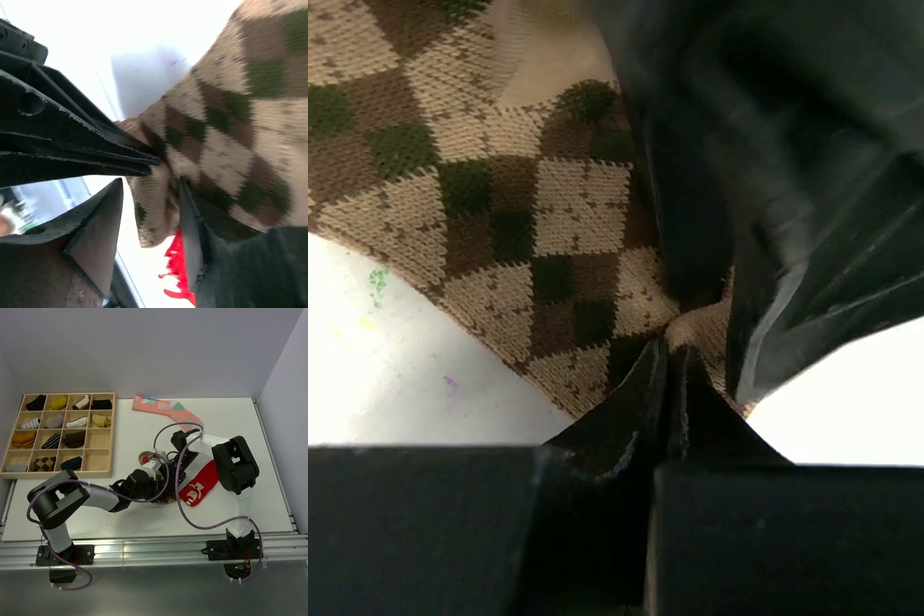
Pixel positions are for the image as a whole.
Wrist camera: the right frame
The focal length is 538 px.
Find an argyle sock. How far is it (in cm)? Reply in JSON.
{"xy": [467, 192], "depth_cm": 12.2}
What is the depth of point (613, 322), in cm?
14.7
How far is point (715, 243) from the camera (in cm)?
14.1
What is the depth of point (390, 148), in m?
0.11
